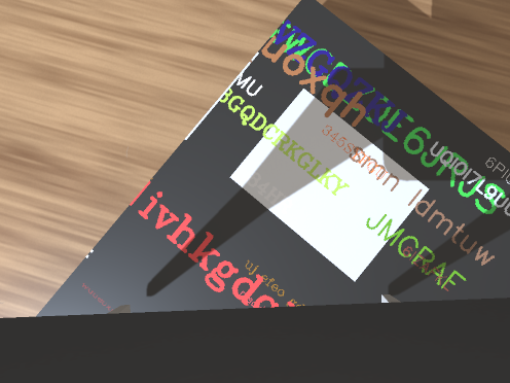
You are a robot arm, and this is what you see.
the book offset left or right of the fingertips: right: 0.027 m
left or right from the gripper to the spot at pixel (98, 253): left
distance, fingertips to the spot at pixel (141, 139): 0.087 m
